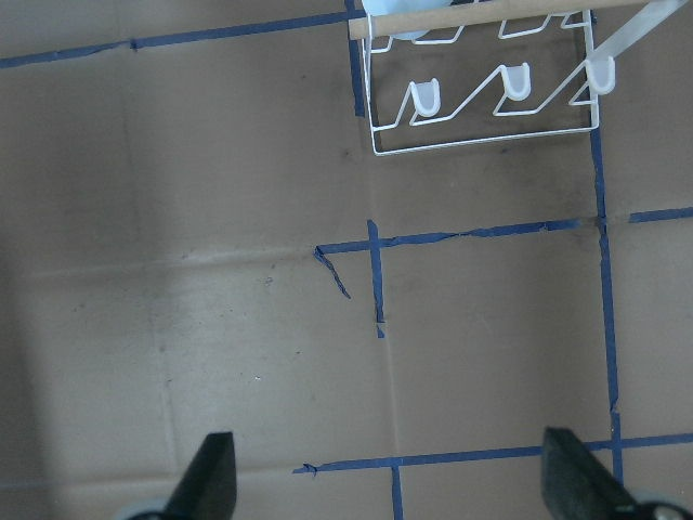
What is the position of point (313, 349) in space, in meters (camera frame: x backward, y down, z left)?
(-0.551, 0.098, 0.039)

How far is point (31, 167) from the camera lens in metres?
0.551

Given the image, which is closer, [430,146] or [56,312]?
[430,146]

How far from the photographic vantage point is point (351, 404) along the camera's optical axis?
55.3 cm

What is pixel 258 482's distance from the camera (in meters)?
0.565

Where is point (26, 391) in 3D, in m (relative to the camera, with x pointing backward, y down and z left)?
(-0.571, 0.150, 0.367)

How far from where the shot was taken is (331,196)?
538 millimetres

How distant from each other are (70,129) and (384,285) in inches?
14.98

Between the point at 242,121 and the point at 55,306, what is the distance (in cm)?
29.3

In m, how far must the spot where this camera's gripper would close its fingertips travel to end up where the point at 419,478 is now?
0.440

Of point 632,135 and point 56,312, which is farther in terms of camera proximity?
point 56,312

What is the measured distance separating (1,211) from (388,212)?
16.84 inches

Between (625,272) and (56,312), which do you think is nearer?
(625,272)

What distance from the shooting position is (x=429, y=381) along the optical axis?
547 millimetres

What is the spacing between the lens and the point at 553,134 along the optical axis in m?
0.520

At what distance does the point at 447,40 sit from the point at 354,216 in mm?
204

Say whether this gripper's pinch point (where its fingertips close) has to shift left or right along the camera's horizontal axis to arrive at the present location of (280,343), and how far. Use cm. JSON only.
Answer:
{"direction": "left", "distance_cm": 8.6}

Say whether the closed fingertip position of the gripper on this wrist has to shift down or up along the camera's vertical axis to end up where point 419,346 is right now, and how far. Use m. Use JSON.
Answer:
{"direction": "down", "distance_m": 0.035}

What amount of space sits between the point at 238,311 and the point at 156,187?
16.1 cm

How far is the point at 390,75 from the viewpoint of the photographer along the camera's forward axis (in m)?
0.525

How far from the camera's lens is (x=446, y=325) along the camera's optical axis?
54.1 cm

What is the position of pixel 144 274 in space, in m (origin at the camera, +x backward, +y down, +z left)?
(-0.554, 0.016, 0.224)

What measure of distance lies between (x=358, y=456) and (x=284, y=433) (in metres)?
0.086

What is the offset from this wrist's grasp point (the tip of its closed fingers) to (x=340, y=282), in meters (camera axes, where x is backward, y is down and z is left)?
(-0.383, -0.034, 0.021)

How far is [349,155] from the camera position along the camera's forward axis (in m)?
0.533
